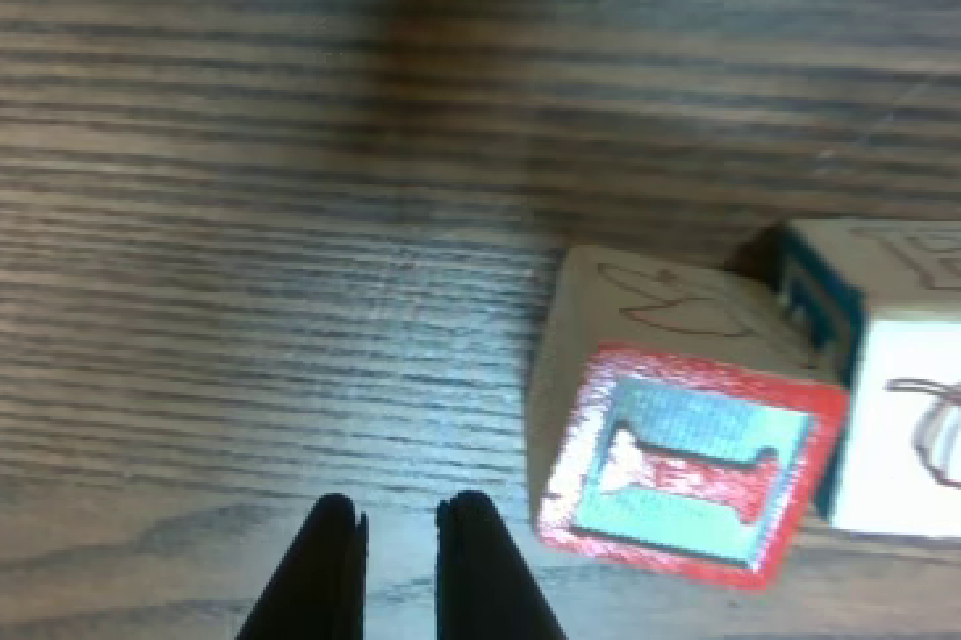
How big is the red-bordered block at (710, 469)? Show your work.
Actual size ≈ 2.8 cm
Edges: (565, 438), (812, 491)
Size in pixels = √((812 − 565)² + (491 − 438)²) = 253 px
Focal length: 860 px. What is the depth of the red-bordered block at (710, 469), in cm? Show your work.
Depth = focal length × actual size ÷ size in pixels = 860 × 2.8 ÷ 253 = 9.5 cm
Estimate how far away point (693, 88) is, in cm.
11.3
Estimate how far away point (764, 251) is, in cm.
11.9
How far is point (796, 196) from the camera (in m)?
0.116
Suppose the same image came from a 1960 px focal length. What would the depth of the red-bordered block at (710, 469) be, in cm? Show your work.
Depth = focal length × actual size ÷ size in pixels = 1960 × 2.8 ÷ 253 = 21.7 cm
